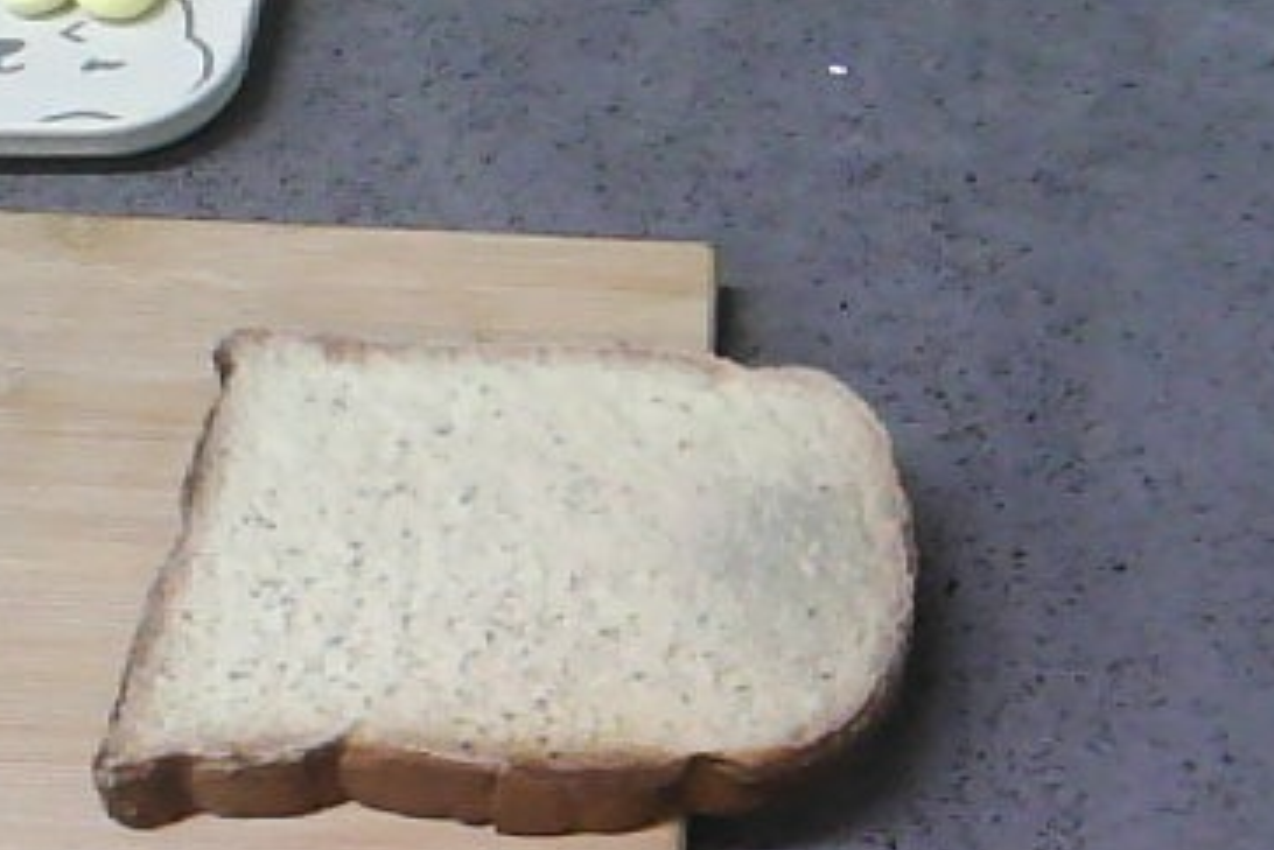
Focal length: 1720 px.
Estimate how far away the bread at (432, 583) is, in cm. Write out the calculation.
Physical size ≈ 13.6 cm
Edges: (159, 578), (911, 592)
Size in pixels = √((911 - 159)² + (592 - 578)²) = 752 px
Distance = focal length · physical size / size in pixels = 1720 · 13.6 / 752 = 31.1 cm
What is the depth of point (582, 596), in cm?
31.1
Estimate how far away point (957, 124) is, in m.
0.450
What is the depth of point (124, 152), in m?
0.438
